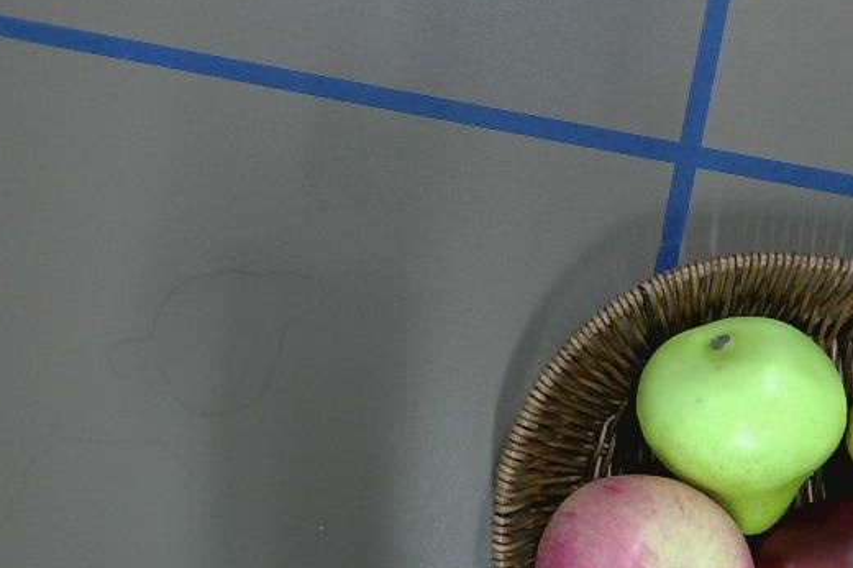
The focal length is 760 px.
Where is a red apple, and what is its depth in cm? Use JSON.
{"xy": [640, 555], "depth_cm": 28.0}
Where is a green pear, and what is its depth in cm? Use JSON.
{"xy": [738, 399], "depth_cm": 28.2}
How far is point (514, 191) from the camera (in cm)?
35.5
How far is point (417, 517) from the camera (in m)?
0.355
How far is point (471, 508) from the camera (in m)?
0.354
